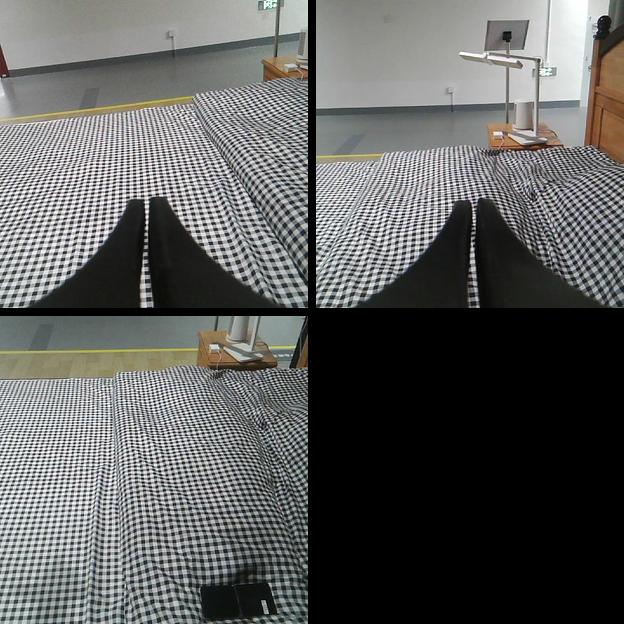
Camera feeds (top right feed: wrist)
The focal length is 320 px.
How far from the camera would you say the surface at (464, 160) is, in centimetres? Somewhere near 126.8 cm.
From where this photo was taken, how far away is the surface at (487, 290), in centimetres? Estimated at 7.9 cm.
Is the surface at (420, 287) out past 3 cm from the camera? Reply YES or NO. YES
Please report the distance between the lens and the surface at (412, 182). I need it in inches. 45.8 in.
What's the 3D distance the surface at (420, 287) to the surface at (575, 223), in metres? Close to 0.821 m.
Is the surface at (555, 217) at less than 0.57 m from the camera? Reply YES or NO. NO
